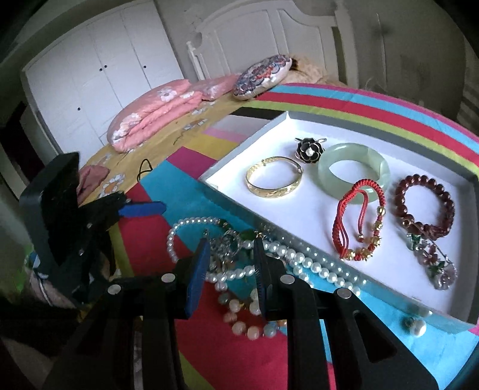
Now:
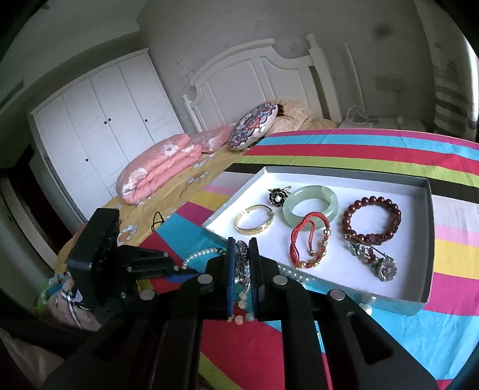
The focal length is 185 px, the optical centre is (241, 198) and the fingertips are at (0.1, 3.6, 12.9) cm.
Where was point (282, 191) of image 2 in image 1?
[316, 143]
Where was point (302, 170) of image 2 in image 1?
[337, 123]
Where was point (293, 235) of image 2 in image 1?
[340, 208]
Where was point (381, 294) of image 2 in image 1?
[434, 307]
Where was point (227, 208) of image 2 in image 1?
[235, 157]
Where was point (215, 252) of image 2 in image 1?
[216, 224]
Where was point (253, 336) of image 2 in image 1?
[272, 356]
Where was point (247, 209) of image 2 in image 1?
[263, 161]
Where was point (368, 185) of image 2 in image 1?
[416, 161]
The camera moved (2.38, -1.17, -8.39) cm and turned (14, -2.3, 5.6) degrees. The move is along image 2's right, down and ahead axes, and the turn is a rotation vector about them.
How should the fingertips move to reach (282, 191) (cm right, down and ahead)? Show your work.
Match in image 1: (316, 143)
Lens distortion: too large to triangulate
Estimated depth ≈ 27.2 cm
Right of the camera = (x - centre x) * depth / focal length = (282 - 241) * 27.2 / 185 = 6.0 cm
Down from the camera = (y - centre y) * depth / focal length = (191 - 198) * 27.2 / 185 = -1.0 cm
Offset = (right, down, depth) - fingertips = (6.0, -1.0, 27.2) - (0.1, 3.6, 12.9) = (5.9, -4.6, 14.3) cm
Between the fingers? no
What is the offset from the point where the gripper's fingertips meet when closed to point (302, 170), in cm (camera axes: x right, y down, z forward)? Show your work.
Match in image 1: (337, 123)
Lens distortion: too large to triangulate
Estimated depth ≈ 30.0 cm
Right of the camera ≈ 10.4 cm
Down from the camera ≈ -4.7 cm
Offset = (right, down, depth) - fingertips = (10.4, -4.7, 30.0) - (0.1, 3.6, 12.9) = (10.3, -8.3, 17.1) cm
Between the fingers? no
